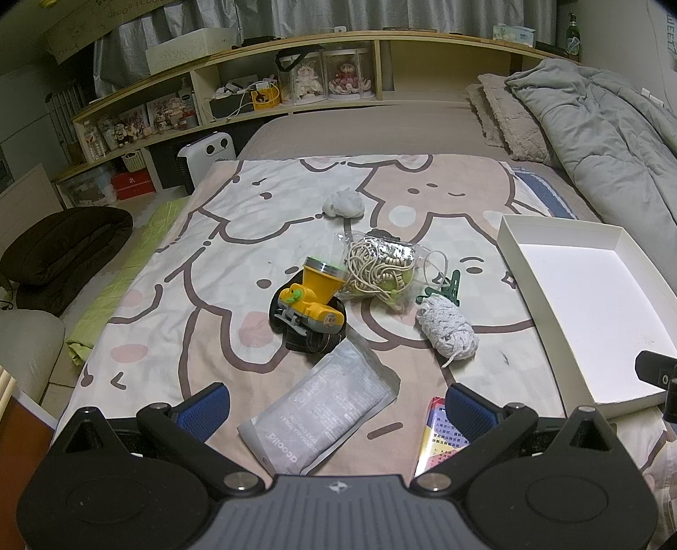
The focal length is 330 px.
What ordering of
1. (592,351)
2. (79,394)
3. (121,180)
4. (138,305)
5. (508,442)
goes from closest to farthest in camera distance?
1. (508,442)
2. (79,394)
3. (592,351)
4. (138,305)
5. (121,180)

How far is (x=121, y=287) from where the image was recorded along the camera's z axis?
68.0 centimetres

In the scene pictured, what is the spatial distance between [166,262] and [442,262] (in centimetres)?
42.4

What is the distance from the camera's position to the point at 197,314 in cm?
38.1

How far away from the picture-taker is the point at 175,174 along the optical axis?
132.0cm

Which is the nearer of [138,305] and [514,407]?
[514,407]

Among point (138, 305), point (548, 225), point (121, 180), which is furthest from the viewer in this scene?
point (121, 180)

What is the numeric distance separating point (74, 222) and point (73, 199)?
79.9 centimetres

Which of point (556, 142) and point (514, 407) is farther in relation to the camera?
point (556, 142)

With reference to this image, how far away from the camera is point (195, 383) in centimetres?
30.6

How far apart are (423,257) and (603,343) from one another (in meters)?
0.285

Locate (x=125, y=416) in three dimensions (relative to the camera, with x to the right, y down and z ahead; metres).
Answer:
(-0.223, 0.139, 0.262)

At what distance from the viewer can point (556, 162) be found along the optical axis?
75.0 centimetres

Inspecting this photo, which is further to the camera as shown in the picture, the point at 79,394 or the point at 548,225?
the point at 548,225

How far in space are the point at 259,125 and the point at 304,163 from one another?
639 millimetres

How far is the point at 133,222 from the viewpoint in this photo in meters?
1.151

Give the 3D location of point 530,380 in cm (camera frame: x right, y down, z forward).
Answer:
(20.7, 10.8, 29.4)

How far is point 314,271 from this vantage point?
0.343 meters

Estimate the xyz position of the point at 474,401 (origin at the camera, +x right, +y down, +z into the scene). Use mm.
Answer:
(50, 45, 106)

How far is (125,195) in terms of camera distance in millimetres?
1372

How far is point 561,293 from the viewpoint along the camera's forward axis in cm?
38.1

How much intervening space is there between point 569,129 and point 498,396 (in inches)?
29.61

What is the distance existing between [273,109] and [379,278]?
1.071 metres
